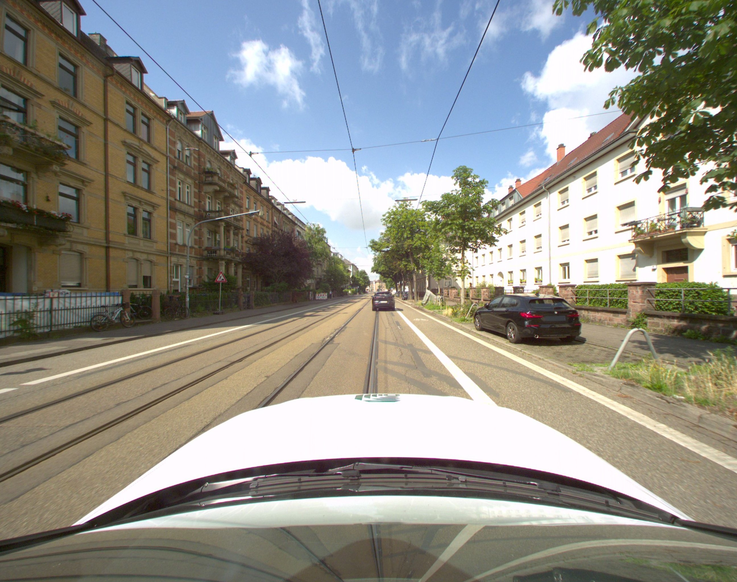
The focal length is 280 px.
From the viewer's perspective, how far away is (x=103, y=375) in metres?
5.22

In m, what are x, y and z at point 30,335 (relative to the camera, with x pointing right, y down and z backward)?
(-10.96, 1.46, -8.81)

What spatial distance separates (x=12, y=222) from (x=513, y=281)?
3669 centimetres

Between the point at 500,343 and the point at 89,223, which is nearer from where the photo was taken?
the point at 500,343

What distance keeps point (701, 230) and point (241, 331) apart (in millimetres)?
20449

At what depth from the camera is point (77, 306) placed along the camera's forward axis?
10.3 meters

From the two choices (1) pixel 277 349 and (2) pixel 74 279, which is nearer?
(1) pixel 277 349

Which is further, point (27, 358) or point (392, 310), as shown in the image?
point (392, 310)

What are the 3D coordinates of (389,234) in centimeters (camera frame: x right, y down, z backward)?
(205, -722, -3664)

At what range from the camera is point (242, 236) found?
3478 centimetres

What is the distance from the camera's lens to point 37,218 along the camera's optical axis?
43.1 ft

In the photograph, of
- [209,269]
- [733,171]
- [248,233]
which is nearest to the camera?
[733,171]

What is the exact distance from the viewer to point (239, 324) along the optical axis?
539 inches

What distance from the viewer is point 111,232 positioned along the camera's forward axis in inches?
695

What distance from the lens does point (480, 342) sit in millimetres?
8446

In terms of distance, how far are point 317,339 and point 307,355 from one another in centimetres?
216

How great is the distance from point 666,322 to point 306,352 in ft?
35.1

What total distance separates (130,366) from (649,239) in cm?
2164

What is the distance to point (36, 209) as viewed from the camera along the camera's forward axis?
43.0 feet

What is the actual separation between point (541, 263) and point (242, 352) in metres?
26.3

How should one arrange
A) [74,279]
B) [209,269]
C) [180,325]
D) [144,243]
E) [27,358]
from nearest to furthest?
1. [27,358]
2. [180,325]
3. [74,279]
4. [144,243]
5. [209,269]

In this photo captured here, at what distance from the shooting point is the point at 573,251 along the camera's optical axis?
2101 cm

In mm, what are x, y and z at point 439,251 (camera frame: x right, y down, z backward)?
(5408, -3114, -22714)
